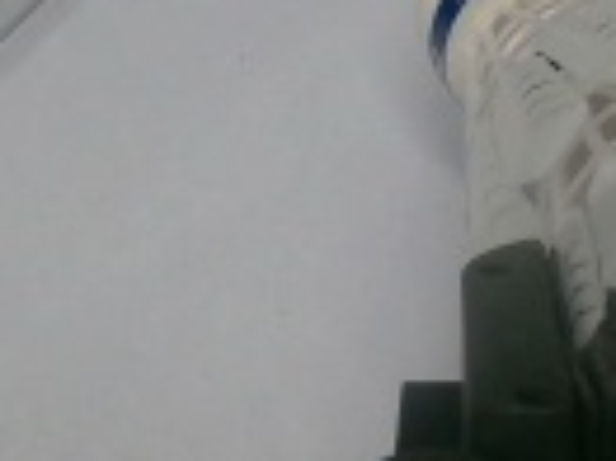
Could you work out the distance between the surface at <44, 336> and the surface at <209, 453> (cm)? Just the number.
4.1
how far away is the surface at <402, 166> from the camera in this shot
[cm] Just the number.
17.2
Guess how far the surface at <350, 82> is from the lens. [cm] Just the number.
18.4
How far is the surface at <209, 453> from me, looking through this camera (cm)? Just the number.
16.4
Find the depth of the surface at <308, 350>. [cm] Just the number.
16.5
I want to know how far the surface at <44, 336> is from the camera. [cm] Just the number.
18.7
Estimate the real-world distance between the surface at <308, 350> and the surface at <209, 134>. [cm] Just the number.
4.8
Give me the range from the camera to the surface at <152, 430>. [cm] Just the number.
17.0
